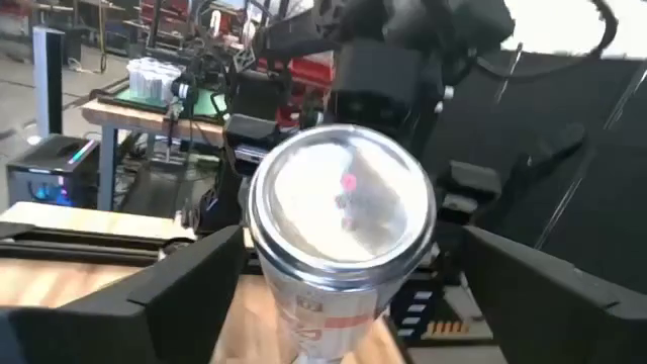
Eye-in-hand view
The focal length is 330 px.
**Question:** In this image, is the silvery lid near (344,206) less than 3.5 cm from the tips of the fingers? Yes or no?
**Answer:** yes

